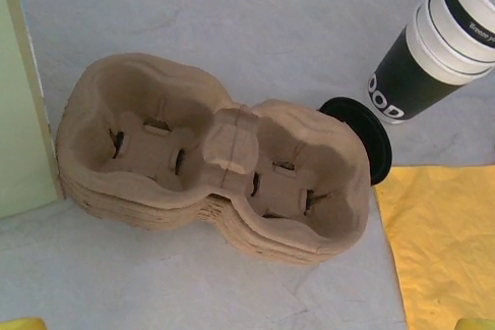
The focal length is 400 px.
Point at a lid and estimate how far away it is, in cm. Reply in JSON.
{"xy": [345, 109], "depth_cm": 38.6}
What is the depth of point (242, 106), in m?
0.282
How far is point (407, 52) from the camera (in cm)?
36.6
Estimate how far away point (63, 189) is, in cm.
29.5
